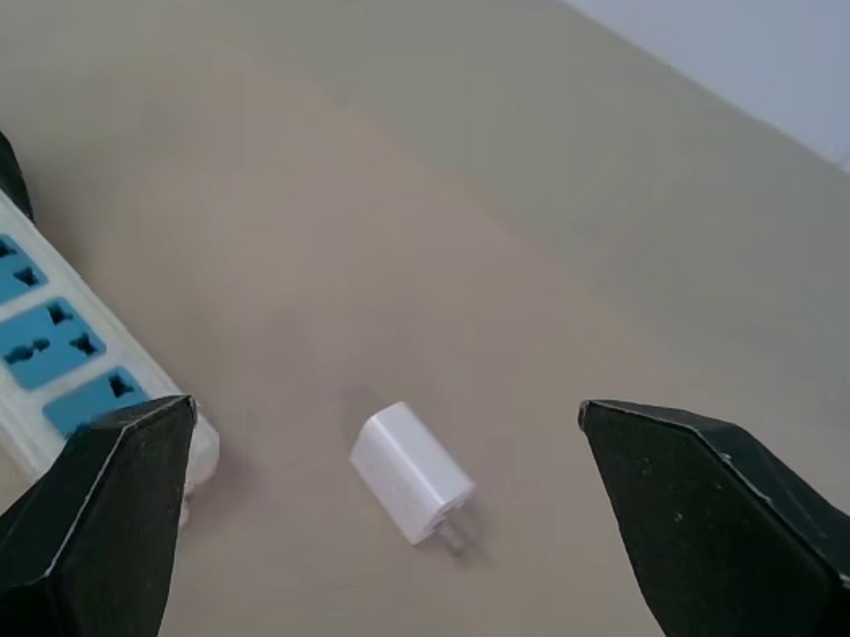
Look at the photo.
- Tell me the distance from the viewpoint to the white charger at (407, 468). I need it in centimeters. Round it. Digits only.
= 24
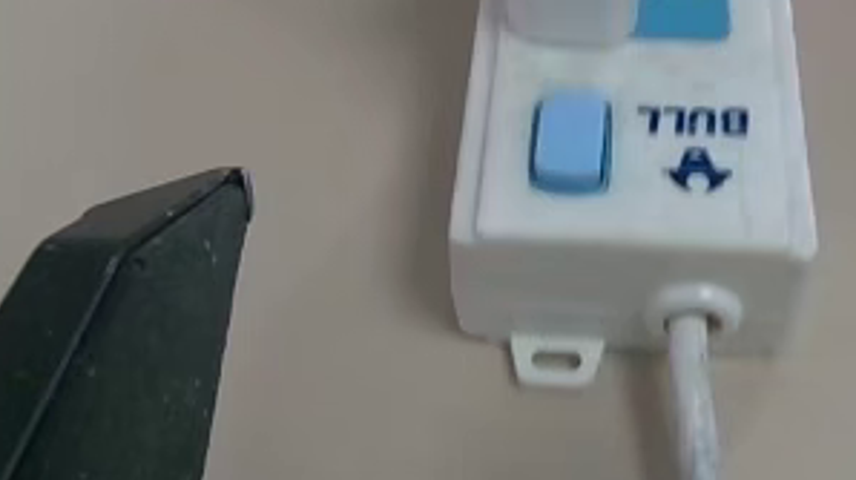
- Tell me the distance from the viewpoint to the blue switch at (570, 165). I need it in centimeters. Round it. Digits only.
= 17
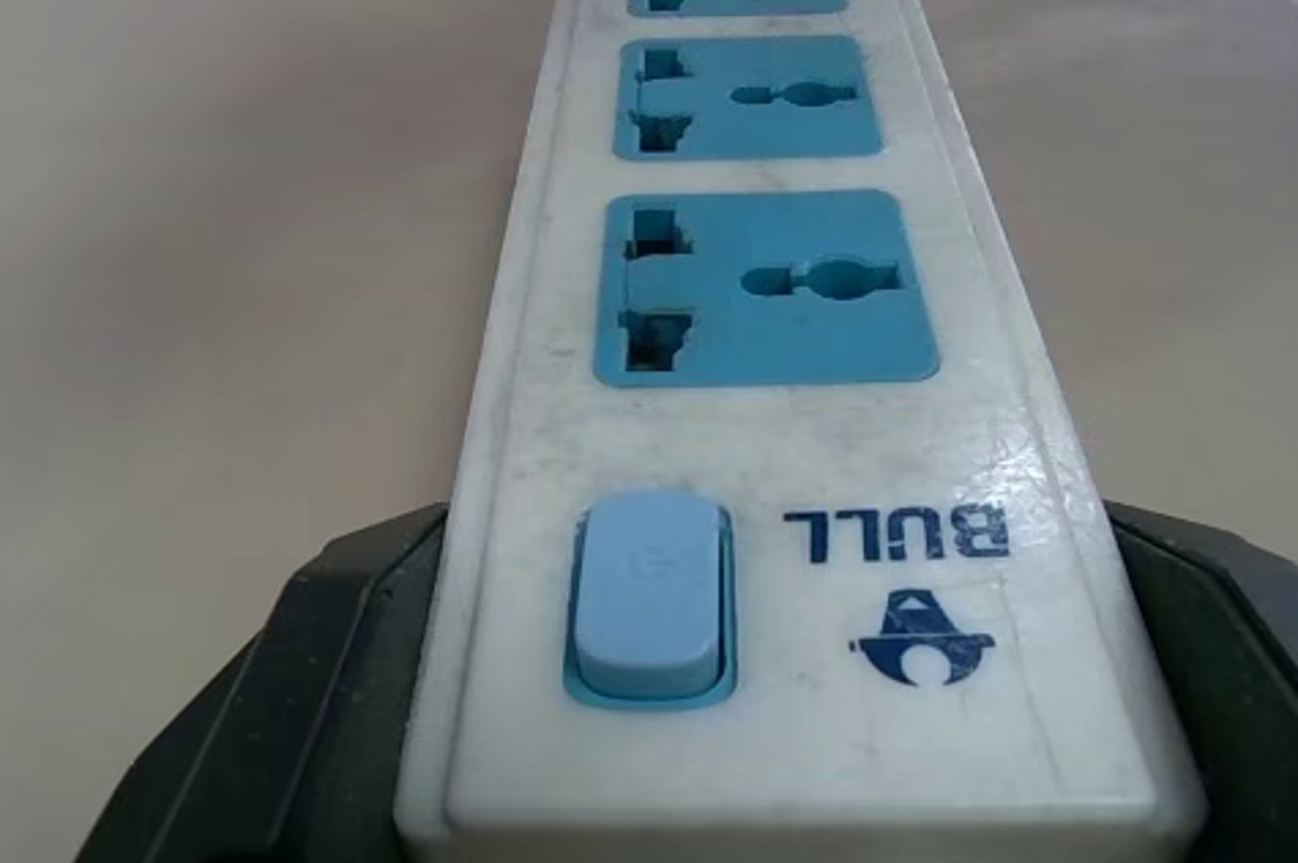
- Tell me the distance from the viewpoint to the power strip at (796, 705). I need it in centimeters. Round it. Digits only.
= 8
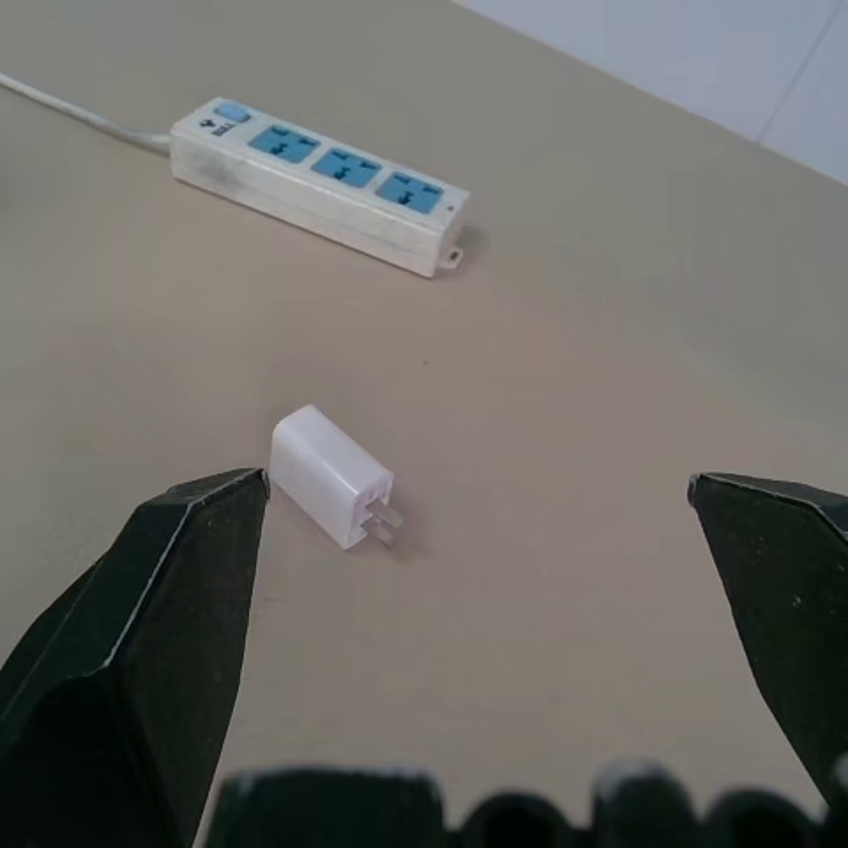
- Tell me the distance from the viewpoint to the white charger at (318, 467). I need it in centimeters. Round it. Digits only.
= 23
